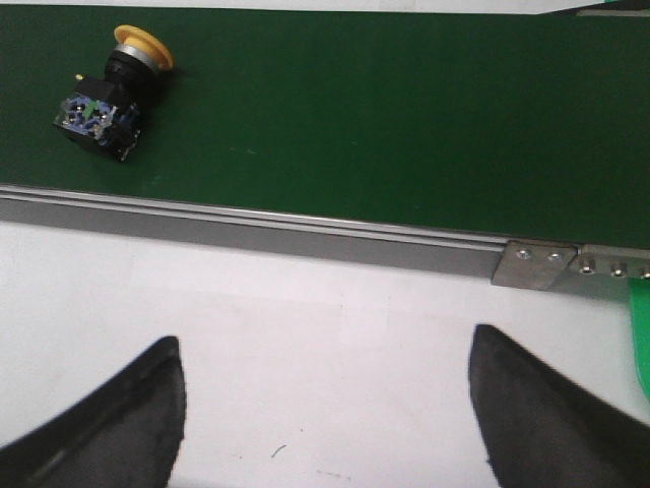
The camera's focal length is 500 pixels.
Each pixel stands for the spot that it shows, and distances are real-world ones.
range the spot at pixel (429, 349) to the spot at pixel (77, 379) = 23 cm
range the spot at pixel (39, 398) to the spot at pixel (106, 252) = 11 cm
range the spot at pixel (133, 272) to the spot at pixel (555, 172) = 29 cm
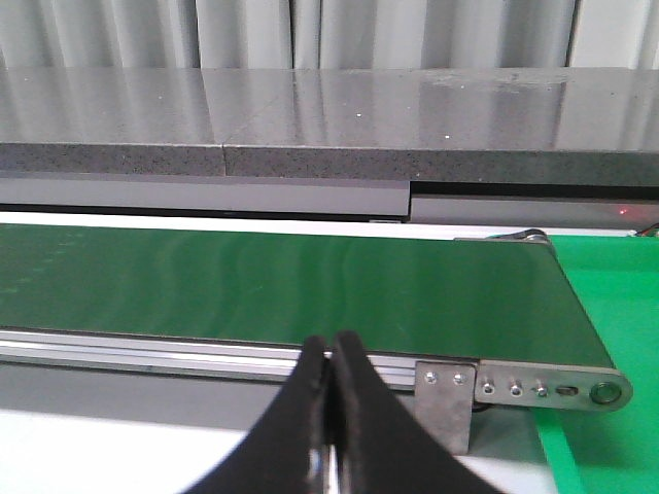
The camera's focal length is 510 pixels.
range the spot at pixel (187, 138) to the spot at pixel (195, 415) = 37 cm
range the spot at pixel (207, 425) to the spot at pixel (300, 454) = 30 cm
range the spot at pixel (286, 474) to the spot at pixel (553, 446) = 27 cm
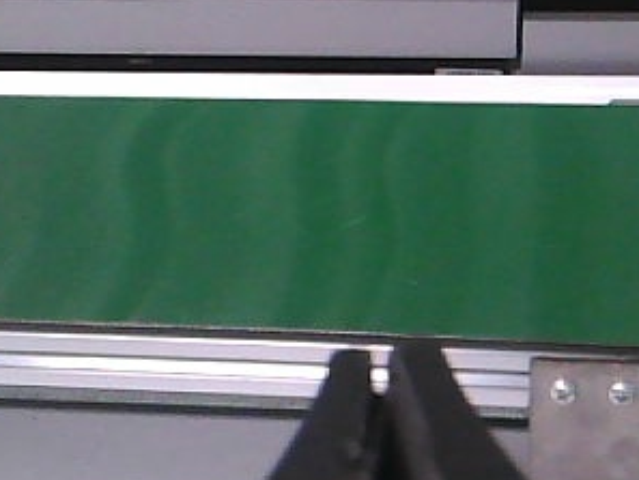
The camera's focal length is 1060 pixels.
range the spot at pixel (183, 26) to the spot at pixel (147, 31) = 2 cm
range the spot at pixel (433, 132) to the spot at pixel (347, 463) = 32 cm
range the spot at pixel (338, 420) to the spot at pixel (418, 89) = 52 cm
